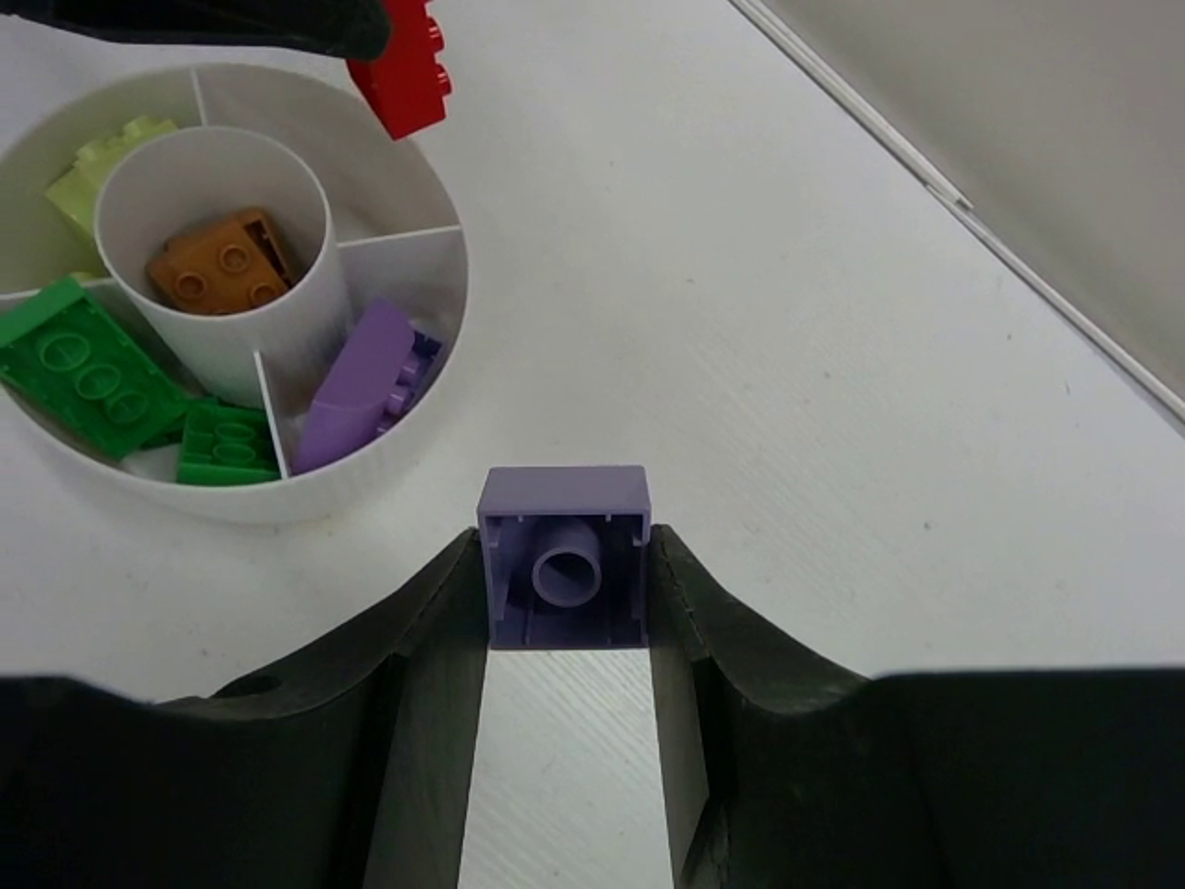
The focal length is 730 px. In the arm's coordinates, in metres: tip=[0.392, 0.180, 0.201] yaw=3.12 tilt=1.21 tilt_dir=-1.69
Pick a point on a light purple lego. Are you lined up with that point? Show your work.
Light purple lego: at (563, 556)
Going straight down, the gripper lands at: (570, 544)
Error right in the image ≈ -0.003 m
Error up in the image ≈ -0.004 m
Image right, in the arm's axes = (cos(yaw), sin(yaw)) = (cos(3.12), sin(3.12)) = (-1.000, 0.022)
Image up, in the arm's axes = (-sin(yaw), cos(yaw)) = (-0.022, -1.000)
Move = error right × image right + error up × image up = -0.003 × (-1.000, 0.022) + (-0.004) × (-0.022, -1.000) = (0.003, 0.004) m
New position = tip + move = (0.392, 0.180) + (0.003, 0.004) = (0.395, 0.184) m
Distance to move = √(0.003² + 0.004²) = 0.005 m
Lined up (within 0.02 m)? 0.005 < 0.02, so yes
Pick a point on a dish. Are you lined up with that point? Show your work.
Dish: at (278, 504)
Going straight down, the gripper lands at: (570, 544)
Error right in the image ≈ -0.075 m
Error up in the image ≈ 0.030 m
Image right, in the arm's axes = (cos(yaw), sin(yaw)) = (cos(3.12), sin(3.12)) = (-1.000, 0.022)
Image up, in the arm's axes = (-sin(yaw), cos(yaw)) = (-0.022, -1.000)
Move = error right × image right + error up × image up = -0.075 × (-1.000, 0.022) + 0.030 × (-0.022, -1.000) = (0.074, -0.032) m
New position = tip + move = (0.392, 0.180) + (0.074, -0.032) = (0.466, 0.148) m
Distance to move = √(0.074² + (-0.032)²) = 0.081 m
Lined up (within 0.02 m)? 0.081 ≥ 0.02, so no
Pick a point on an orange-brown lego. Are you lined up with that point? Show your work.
Orange-brown lego: at (232, 260)
Going straight down, the gripper lands at: (570, 544)
Error right in the image ≈ -0.093 m
Error up in the image ≈ 0.105 m
Image right, in the arm's axes = (cos(yaw), sin(yaw)) = (cos(3.12), sin(3.12)) = (-1.000, 0.022)
Image up, in the arm's axes = (-sin(yaw), cos(yaw)) = (-0.022, -1.000)
Move = error right × image right + error up × image up = -0.093 × (-1.000, 0.022) + 0.105 × (-0.022, -1.000) = (0.091, -0.107) m
New position = tip + move = (0.392, 0.180) + (0.091, -0.107) = (0.483, 0.073) m
Distance to move = √(0.091² + (-0.107)²) = 0.140 m
Lined up (within 0.02 m)? 0.140 ≥ 0.02, so no
